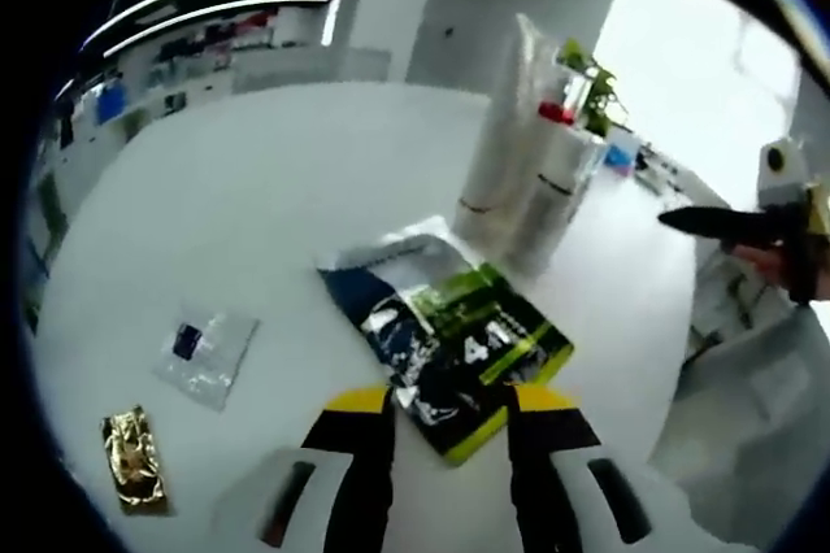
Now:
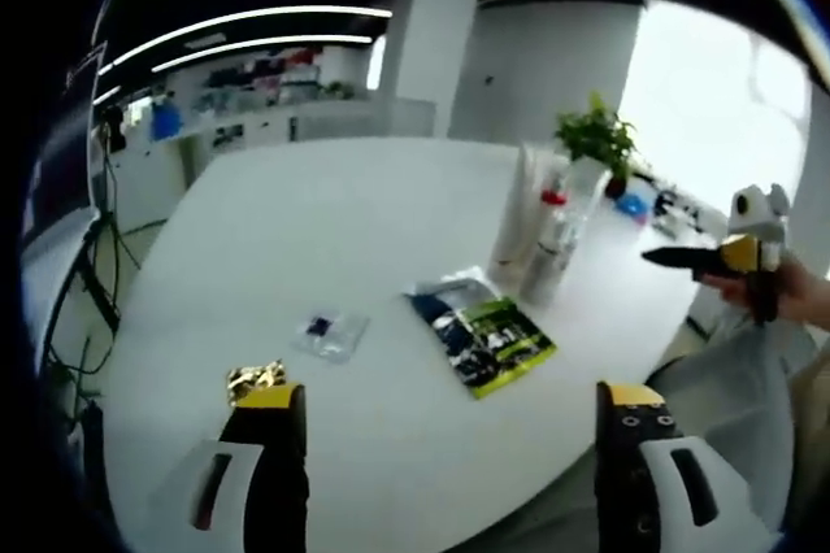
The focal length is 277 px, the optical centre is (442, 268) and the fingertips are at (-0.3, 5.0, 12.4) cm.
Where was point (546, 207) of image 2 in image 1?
[547, 125]
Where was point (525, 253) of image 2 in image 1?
[514, 195]
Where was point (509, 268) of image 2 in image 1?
[487, 218]
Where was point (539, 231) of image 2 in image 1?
[540, 160]
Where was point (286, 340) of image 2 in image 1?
[149, 365]
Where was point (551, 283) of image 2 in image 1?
[551, 242]
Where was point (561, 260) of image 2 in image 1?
[573, 205]
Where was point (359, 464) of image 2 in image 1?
out of view
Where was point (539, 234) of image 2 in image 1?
[540, 164]
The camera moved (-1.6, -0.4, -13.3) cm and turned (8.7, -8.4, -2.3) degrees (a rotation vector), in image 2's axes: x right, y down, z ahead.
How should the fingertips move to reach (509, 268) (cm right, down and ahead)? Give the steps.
Match in image 1: (487, 218)
Lens distortion: small
Corrected for the turn = (487, 218) rotated by (-8.7, 8.4, 2.3) degrees = (530, 262)
Disparity in x = 530 - 509 = 21 px
Pixels from centre = 530 - 442 = 88 px
Depth = (focal length · move right - pixels from centre · move ahead) / disparity = (277 · (-1.6) - 88 · (-13.3)) / 21 = (-443.2 - (-1170.4)) / 21 = 727.2 / 21 = 34.6 cm
Right of the camera ≈ 8.6 cm
Down from the camera ≈ -0.1 cm
Offset = (right, down, depth) - fingertips = (8.6, -0.1, 34.6) - (-0.3, 5.0, 12.4) = (8.9, -5.1, 22.2) cm
Between the fingers? no
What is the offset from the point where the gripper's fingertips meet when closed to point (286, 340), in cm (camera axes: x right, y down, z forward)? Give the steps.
Match in image 1: (149, 365)
Lens distortion: too large to triangulate
Depth ≈ 23.6 cm
Right of the camera ≈ -15.5 cm
Down from the camera ≈ 7.1 cm
Offset = (right, down, depth) - fingertips = (-15.5, 7.1, 23.6) - (-0.3, 5.0, 12.4) = (-15.2, 2.1, 11.2) cm
Between the fingers? no
